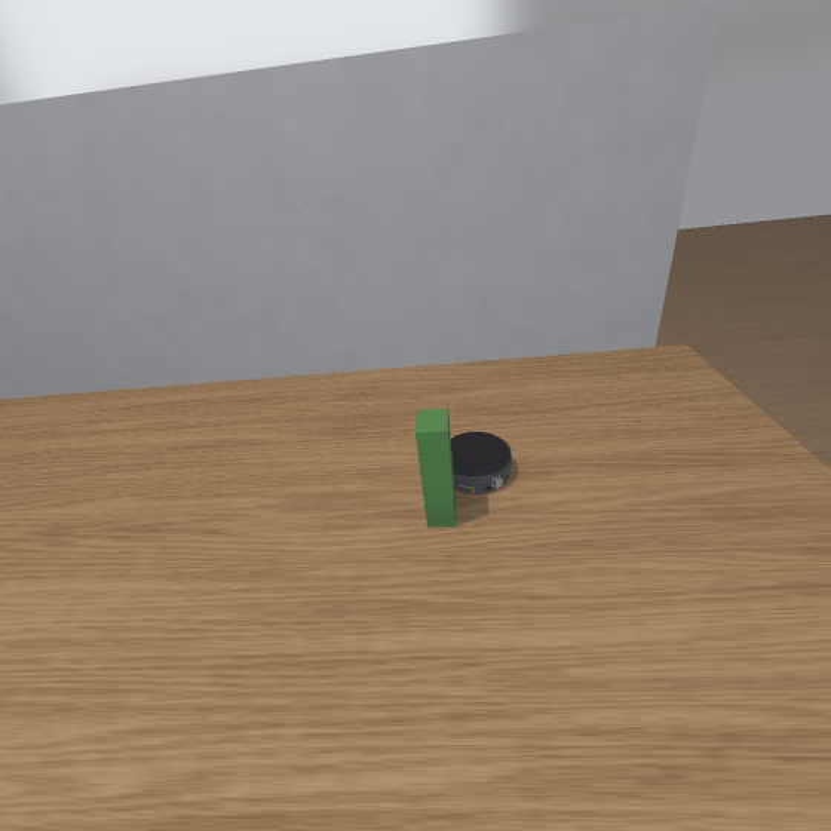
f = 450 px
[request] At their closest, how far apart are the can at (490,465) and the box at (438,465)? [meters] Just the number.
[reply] 0.013
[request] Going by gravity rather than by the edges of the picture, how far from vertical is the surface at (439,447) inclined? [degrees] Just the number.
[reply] 0
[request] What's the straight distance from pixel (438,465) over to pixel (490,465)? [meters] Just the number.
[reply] 0.095
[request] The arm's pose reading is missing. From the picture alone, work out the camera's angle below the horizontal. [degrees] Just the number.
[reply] 32
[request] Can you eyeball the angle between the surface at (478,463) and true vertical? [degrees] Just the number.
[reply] 88
